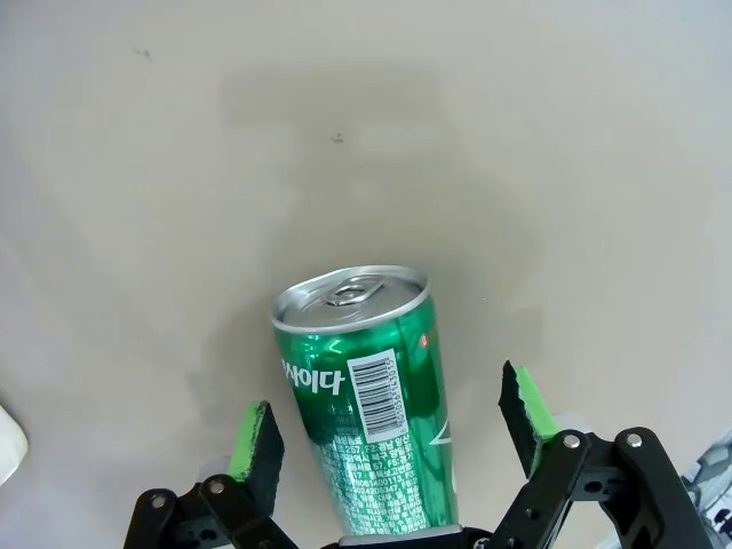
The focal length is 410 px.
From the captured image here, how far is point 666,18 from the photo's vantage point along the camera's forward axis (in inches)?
5.39

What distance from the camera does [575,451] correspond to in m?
0.091

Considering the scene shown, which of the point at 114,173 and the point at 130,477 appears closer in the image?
the point at 114,173

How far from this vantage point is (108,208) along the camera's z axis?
136 mm

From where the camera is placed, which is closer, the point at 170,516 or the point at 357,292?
the point at 170,516

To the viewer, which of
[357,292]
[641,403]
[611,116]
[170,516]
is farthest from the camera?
[641,403]

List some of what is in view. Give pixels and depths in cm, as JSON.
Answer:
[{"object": "can", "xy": [364, 400], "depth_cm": 11.7}]

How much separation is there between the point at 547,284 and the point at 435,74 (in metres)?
0.098

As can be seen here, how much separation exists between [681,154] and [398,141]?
14.7 cm

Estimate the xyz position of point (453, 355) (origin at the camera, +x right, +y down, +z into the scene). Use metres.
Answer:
(0.037, 0.031, 0.171)

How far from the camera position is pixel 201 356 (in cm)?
15.8

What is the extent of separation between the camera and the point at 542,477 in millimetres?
85

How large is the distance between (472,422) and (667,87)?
0.191 m

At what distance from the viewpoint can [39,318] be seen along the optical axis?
0.143 meters

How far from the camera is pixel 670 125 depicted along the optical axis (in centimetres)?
15.3

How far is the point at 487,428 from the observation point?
0.609 feet

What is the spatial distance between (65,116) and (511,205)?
181 mm

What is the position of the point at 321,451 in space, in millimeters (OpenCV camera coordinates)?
(-15, 56, 129)
